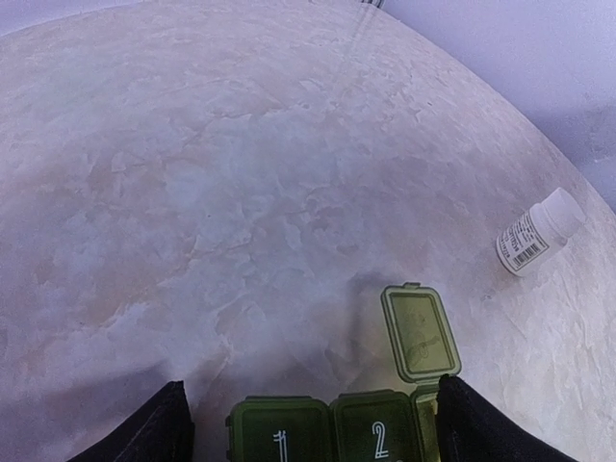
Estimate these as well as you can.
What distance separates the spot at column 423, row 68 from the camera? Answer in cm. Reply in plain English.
The spot at column 423, row 68 sits about 37.8 centimetres away.
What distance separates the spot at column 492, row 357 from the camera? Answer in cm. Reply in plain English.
The spot at column 492, row 357 sits about 15.1 centimetres away.
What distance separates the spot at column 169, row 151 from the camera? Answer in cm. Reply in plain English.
The spot at column 169, row 151 sits about 15.8 centimetres away.
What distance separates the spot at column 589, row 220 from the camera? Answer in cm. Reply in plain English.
The spot at column 589, row 220 sits about 32.4 centimetres away.
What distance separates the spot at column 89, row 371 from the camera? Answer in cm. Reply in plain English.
The spot at column 89, row 371 sits about 9.1 centimetres away.
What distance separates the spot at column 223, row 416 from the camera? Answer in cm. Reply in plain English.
The spot at column 223, row 416 sits about 10.0 centimetres away.
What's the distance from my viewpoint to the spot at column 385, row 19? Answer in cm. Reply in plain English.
48.7 centimetres.
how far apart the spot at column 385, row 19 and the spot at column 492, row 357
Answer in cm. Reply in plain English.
Roughly 54.0 centimetres.
